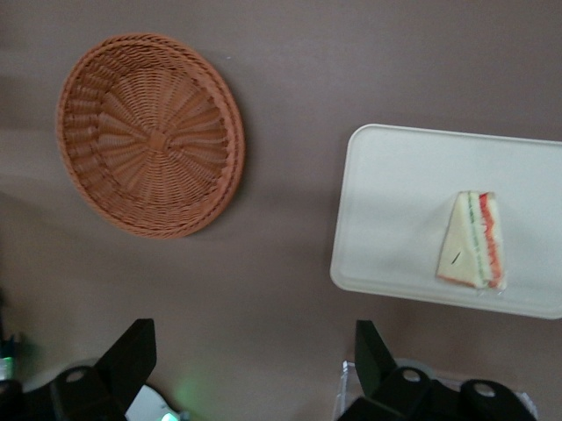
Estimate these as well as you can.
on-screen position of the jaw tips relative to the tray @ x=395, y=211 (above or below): Below.
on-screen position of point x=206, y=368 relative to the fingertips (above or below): Below.
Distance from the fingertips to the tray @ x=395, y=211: 40.7 centimeters.
